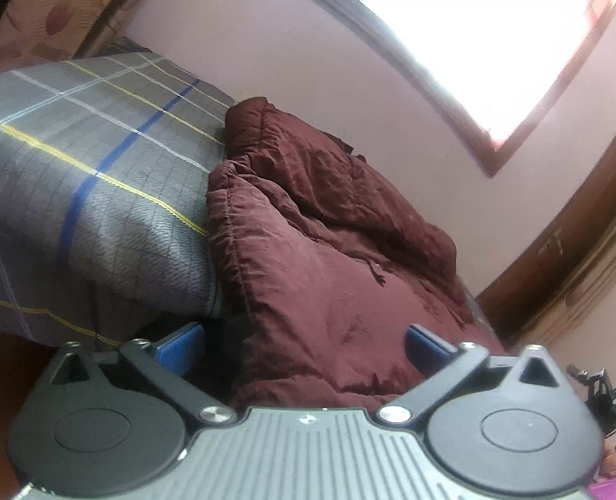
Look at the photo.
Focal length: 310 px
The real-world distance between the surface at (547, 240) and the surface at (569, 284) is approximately 41.3 centimeters.
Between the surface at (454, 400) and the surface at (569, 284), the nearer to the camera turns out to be the surface at (454, 400).
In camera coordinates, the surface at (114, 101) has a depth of 26.8 centimeters.
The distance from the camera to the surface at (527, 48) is 67.3 centimeters.
